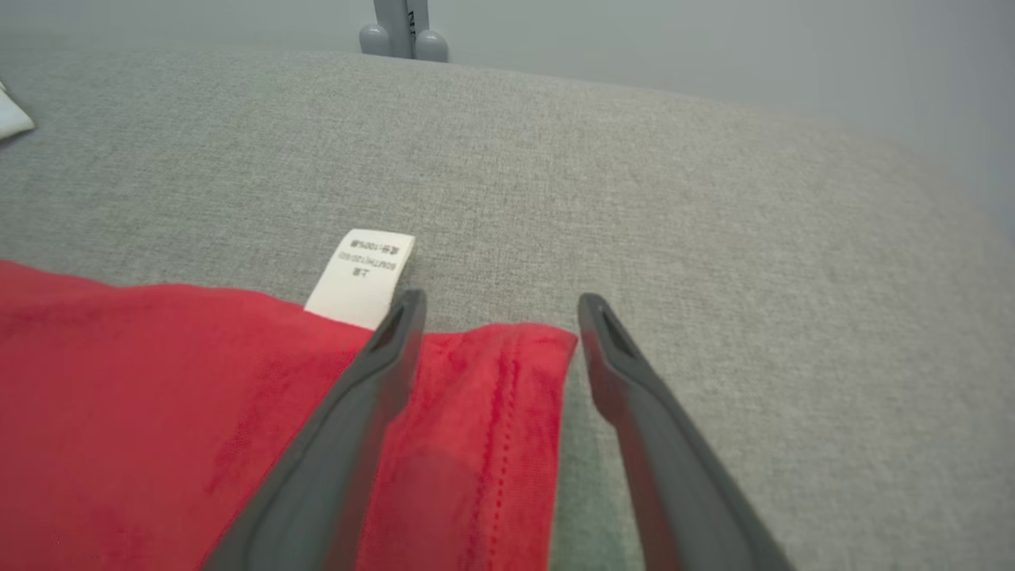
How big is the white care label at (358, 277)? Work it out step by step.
Actual span ~ 3.0 cm
Endpoints: (341, 321), (377, 231)
Span in the image = sqrt((377 - 341)**2 + (321 - 231)**2) = 97 px
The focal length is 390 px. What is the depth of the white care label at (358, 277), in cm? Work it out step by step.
Distance from the camera = focal length * actual span / span in the image = 390 * 3.0 / 97 = 12.1 cm
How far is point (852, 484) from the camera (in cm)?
10.8
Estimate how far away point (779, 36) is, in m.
0.409
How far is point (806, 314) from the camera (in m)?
0.139
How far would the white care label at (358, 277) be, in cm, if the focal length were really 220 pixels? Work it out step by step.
Distance from the camera = focal length * actual span / span in the image = 220 * 3.0 / 97 = 6.8 cm
